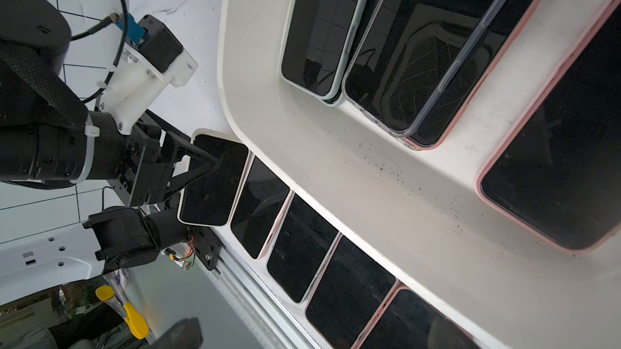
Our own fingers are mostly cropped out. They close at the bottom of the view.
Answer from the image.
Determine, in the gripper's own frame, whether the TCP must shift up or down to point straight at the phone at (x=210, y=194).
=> The gripper should go down.
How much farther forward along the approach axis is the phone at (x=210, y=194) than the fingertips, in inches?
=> Around 11.7 in to go.
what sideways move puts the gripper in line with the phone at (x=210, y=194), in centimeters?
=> 16.9 cm to the left.
